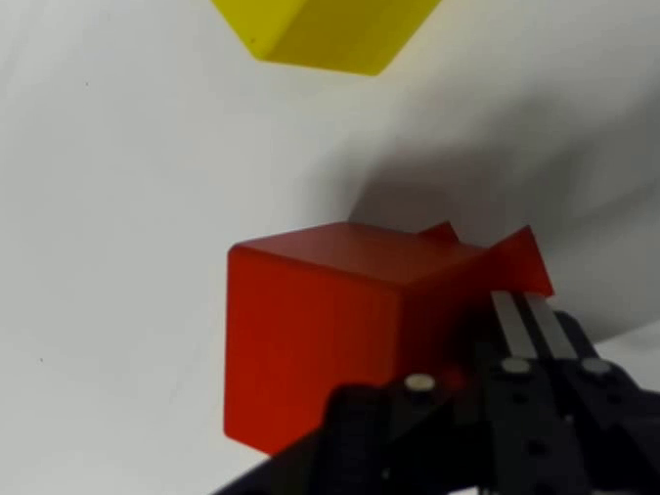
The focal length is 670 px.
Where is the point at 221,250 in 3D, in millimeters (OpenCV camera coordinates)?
(-36, 1, 232)

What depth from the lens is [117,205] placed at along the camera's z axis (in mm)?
261

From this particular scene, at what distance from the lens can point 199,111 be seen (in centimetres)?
22.8

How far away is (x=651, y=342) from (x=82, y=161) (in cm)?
21.5

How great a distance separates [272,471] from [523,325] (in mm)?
67

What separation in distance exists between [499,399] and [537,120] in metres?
0.081

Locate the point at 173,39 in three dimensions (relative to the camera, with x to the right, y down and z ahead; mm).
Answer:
(-52, -70, 230)

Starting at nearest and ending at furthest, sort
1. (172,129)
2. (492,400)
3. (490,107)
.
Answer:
(492,400), (490,107), (172,129)

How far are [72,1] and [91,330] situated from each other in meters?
0.128

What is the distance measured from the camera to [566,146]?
15.7cm

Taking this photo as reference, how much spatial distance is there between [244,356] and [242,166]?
0.080 meters

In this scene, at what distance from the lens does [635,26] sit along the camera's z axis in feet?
0.475

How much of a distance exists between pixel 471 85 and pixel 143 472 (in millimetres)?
205

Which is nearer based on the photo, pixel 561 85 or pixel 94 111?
pixel 561 85

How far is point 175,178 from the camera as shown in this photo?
0.787 feet

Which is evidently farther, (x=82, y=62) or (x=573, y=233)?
(x=82, y=62)

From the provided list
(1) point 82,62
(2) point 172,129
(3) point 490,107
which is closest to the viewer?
(3) point 490,107

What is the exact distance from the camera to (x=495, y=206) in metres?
0.171

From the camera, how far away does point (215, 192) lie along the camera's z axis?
0.230 metres

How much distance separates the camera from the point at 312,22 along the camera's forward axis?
145mm

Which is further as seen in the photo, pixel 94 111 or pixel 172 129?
pixel 94 111

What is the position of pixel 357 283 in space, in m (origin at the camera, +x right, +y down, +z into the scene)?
(0.006, 0.007, 0.137)

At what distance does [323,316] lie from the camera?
5.65 inches
